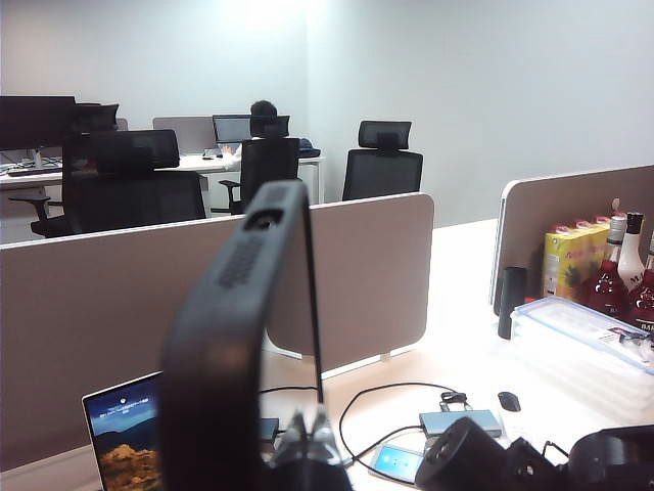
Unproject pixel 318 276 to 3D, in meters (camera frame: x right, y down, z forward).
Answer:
(-0.031, 0.054, 0.831)

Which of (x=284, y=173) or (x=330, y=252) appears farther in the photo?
(x=284, y=173)

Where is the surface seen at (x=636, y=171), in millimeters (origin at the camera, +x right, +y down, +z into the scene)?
(787, -197, 1222)

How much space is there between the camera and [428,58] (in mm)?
3363

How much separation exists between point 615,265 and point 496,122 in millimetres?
2103

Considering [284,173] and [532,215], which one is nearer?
[532,215]

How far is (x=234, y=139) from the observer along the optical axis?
4413 millimetres

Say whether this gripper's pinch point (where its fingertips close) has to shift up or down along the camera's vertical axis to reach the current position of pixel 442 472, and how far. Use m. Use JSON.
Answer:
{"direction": "down", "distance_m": 0.109}

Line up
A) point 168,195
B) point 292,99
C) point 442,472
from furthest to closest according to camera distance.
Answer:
1. point 292,99
2. point 168,195
3. point 442,472

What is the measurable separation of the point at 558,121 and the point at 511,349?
1943mm

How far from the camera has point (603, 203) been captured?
118.0cm

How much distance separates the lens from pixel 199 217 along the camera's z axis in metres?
2.09

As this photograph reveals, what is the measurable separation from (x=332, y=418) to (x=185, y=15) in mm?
4432

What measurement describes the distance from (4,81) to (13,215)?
4.290 ft

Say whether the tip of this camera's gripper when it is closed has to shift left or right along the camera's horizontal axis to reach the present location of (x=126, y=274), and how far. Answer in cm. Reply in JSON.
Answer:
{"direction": "left", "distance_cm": 28.9}

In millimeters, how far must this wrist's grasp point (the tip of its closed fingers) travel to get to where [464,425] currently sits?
265

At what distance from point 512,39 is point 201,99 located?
2.96 metres

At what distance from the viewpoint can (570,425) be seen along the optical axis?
30.87 inches

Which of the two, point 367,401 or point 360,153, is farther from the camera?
point 360,153

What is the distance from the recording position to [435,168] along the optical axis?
3.46 meters

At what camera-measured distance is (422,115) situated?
350.8 centimetres

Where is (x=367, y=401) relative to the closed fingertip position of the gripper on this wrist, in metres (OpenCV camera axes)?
(0.067, 0.245, 0.753)

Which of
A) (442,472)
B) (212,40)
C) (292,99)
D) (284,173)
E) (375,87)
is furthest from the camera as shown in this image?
(292,99)

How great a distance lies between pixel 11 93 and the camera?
3760mm

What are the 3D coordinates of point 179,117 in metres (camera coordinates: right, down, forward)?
(-1.411, -1.167, 4.202)

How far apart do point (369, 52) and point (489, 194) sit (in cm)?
178.3

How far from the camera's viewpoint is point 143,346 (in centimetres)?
70.4
